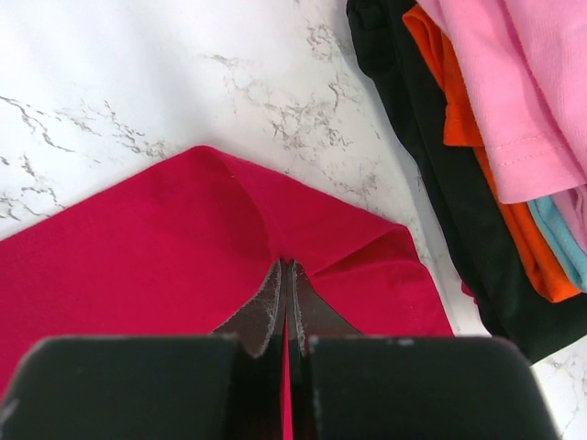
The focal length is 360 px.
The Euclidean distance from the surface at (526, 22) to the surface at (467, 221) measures 0.08 m.
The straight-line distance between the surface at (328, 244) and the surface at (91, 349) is 0.16 m.
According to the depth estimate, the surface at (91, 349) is 0.03 m from the camera.
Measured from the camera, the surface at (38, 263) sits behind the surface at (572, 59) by 0.06 m.
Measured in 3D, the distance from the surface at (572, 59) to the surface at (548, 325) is 0.11 m.
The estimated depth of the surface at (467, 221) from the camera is 0.17 m.
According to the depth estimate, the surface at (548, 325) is 0.16 m from the camera.
